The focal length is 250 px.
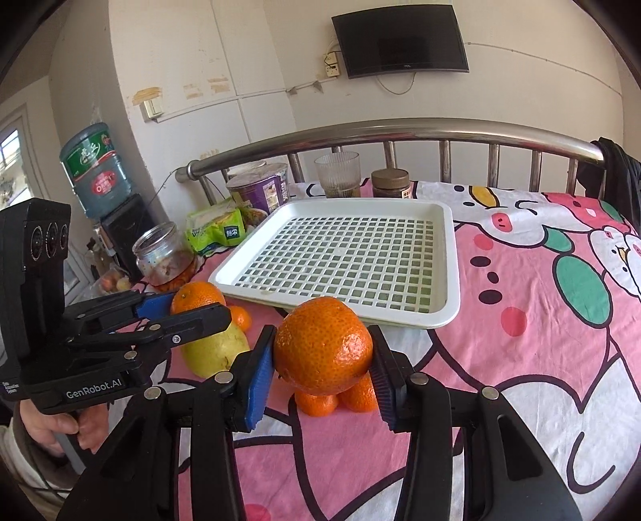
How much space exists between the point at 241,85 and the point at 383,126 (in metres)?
1.059

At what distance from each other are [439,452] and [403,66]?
1616mm

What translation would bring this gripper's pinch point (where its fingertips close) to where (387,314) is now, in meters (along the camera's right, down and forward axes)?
(0.062, 0.006, 0.085)

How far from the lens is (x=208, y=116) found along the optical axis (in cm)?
93.1

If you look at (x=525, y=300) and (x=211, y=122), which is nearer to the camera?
(x=525, y=300)

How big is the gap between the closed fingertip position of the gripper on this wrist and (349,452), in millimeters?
116

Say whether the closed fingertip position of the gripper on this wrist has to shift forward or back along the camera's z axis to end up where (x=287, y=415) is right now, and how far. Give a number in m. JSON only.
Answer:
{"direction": "forward", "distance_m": 0.063}

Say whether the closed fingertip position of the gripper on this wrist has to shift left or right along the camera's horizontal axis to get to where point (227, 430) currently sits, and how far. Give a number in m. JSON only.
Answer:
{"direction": "left", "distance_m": 0.027}

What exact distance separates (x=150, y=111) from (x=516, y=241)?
1.147 meters

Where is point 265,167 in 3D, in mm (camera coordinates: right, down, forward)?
(-114, -216, 493)

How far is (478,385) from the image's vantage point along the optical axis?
0.166 m

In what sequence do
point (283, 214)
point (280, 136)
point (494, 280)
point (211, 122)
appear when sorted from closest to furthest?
point (494, 280), point (283, 214), point (280, 136), point (211, 122)

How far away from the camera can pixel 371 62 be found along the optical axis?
105.9 centimetres

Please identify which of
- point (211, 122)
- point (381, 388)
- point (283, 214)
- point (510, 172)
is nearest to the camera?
point (381, 388)

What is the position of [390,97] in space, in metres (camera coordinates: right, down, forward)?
(0.453, -1.070, 1.228)

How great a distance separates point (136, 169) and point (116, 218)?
21.1cm

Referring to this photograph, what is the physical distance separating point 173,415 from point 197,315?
0.072 meters

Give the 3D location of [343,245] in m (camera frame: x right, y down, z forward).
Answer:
(0.038, -0.033, 0.367)

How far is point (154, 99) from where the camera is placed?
0.623m

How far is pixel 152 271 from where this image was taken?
1.163 ft

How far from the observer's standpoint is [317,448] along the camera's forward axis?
16.3 cm

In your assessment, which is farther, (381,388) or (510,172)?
(510,172)

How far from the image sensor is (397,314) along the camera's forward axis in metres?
0.212

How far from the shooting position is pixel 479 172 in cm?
126.4

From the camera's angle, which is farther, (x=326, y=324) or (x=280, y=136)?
(x=280, y=136)

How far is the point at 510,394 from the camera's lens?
14.6 cm

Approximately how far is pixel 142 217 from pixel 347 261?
94.3 centimetres
